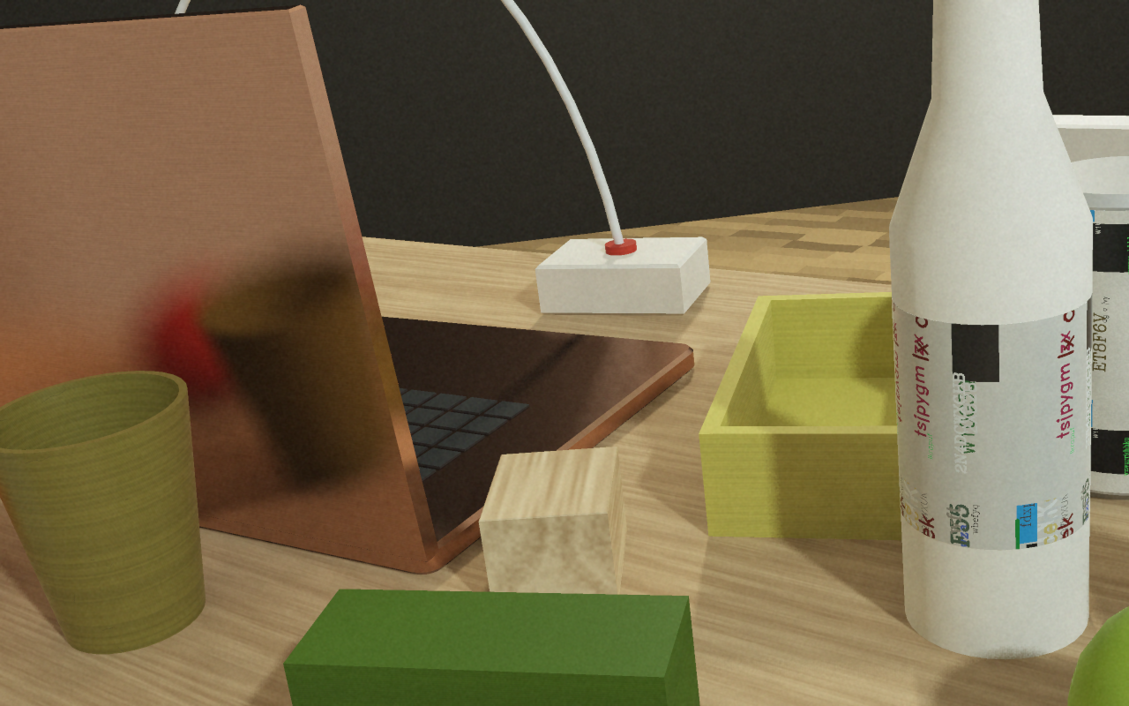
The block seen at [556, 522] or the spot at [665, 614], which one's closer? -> spot at [665, 614]
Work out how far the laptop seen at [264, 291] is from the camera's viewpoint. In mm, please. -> 511
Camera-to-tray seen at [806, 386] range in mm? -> 667
